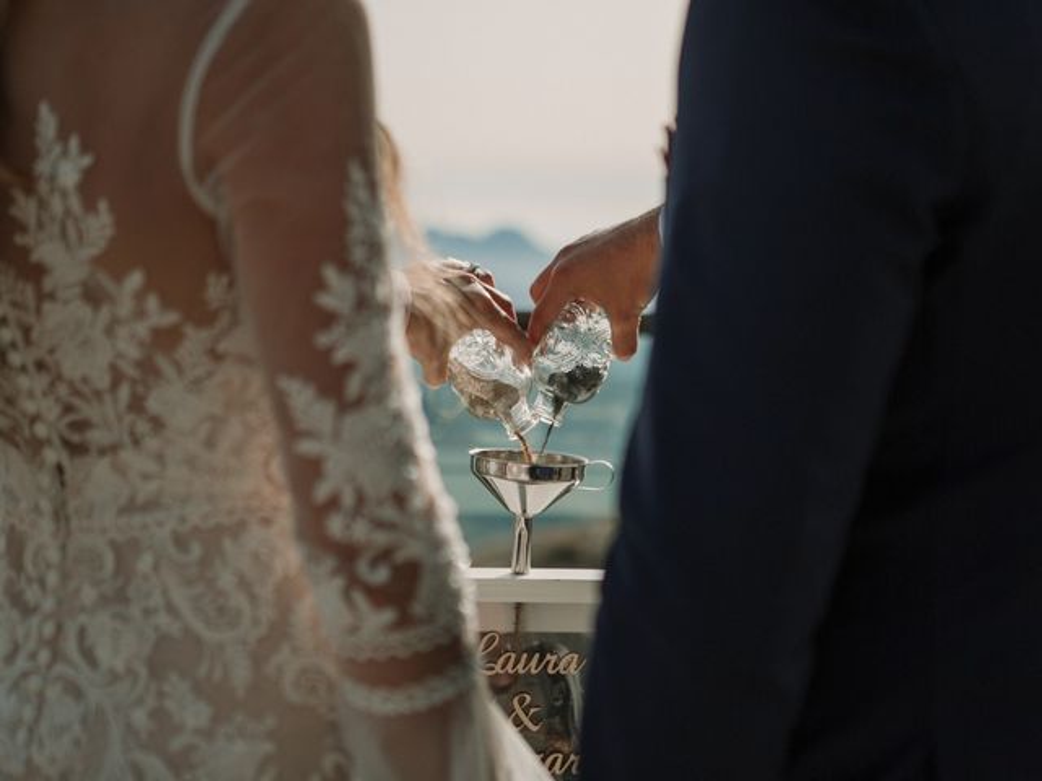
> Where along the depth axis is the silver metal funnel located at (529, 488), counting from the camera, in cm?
156.1 centimetres
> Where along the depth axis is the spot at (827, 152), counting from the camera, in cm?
86.6 centimetres
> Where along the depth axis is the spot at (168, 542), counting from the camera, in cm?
96.6 centimetres
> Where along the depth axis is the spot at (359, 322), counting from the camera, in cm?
92.9 centimetres
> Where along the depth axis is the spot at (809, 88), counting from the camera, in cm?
86.9 centimetres
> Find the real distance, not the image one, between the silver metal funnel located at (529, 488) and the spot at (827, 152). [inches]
28.5 inches
